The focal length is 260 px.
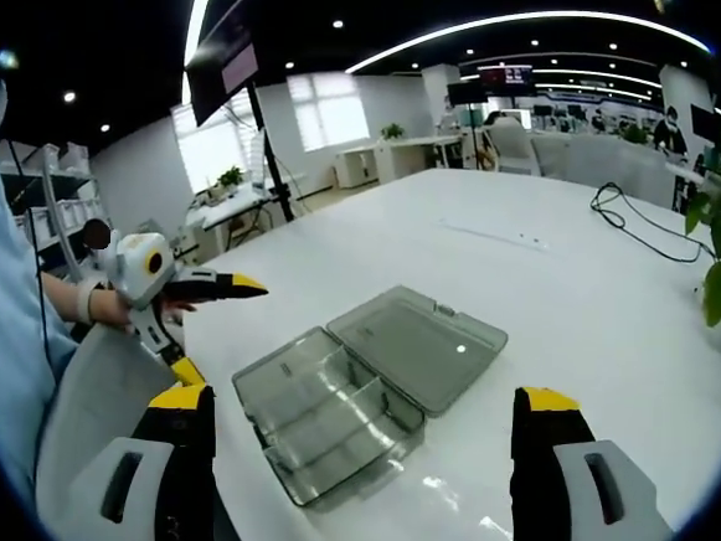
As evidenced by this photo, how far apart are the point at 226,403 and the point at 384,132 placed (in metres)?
4.44

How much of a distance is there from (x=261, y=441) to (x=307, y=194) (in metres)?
5.01

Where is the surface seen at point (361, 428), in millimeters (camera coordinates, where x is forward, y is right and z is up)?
(205, 1, -141)

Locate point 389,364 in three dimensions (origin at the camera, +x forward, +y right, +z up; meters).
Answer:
(0.234, 0.026, -0.088)

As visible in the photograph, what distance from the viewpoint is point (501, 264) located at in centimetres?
37.5

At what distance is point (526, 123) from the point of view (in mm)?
1850

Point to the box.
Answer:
(345, 400)

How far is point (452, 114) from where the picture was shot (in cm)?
339.9

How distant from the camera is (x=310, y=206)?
412.4cm

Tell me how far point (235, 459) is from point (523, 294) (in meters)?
0.39

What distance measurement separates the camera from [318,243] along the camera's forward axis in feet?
2.05

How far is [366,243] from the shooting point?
556 mm

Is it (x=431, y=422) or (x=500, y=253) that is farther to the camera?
(x=500, y=253)

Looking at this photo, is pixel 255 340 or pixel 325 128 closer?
pixel 255 340

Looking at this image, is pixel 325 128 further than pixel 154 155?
Yes

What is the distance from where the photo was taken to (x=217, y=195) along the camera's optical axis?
285.7 centimetres

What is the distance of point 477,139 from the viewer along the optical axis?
315.0cm

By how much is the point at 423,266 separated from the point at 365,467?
0.34 metres
